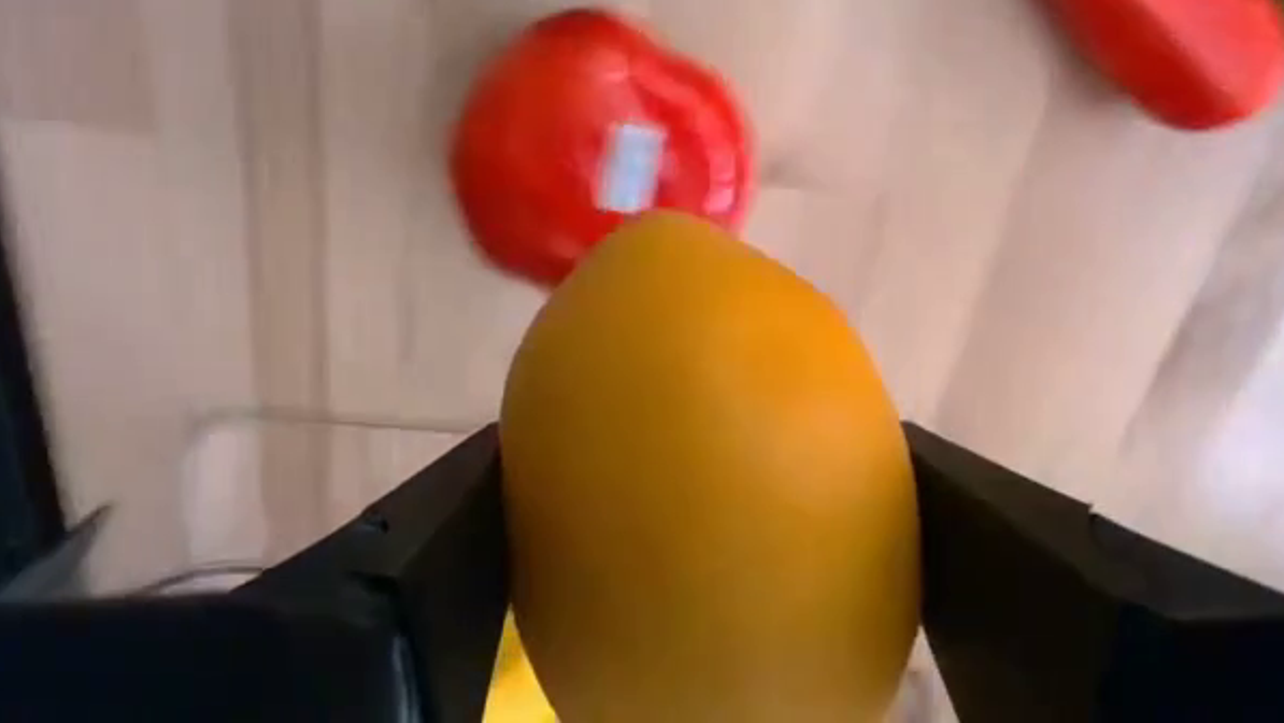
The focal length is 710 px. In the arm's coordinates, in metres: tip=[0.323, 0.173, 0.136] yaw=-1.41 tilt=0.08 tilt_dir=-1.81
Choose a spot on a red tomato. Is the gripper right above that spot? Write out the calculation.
Red tomato: at (598, 143)
Going straight down, the gripper lands at: (707, 458)
Gap right in the image: about -0.015 m
Gap up in the image: about 0.039 m
Image right, in the arm's axes = (cos(yaw), sin(yaw)) = (cos(-1.41), sin(-1.41)) = (0.160, -0.987)
Image up, in the arm's axes = (-sin(yaw), cos(yaw)) = (0.987, 0.160)
Move = gap right * image right + gap up * image up = -0.015 * (0.160, -0.987) + 0.039 * (0.987, 0.160) = (0.036, 0.021) m
New position = tip + move = (0.323, 0.173) + (0.036, 0.021) = (0.359, 0.194) m
Distance to move = sqrt(0.036^2 + 0.021^2) = 0.042 m
Lined up (within 0.02 m)? 0.042 >= 0.02, so no
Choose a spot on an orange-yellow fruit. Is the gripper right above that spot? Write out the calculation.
Orange-yellow fruit: at (706, 465)
Going straight down, the gripper lands at: (707, 458)
Gap right in the image: about -0.005 m
Gap up in the image: about 0.018 m
Image right, in the arm's axes = (cos(yaw), sin(yaw)) = (cos(-1.41), sin(-1.41)) = (0.160, -0.987)
Image up, in the arm's axes = (-sin(yaw), cos(yaw)) = (0.987, 0.160)
Move = gap right * image right + gap up * image up = -0.005 * (0.160, -0.987) + 0.018 * (0.987, 0.160) = (0.017, 0.008) m
New position = tip + move = (0.323, 0.173) + (0.017, 0.008) = (0.340, 0.181) m
Distance to move = sqrt(0.017^2 + 0.008^2) = 0.019 m
Lined up (within 0.02 m)? 0.019 < 0.02, so yes
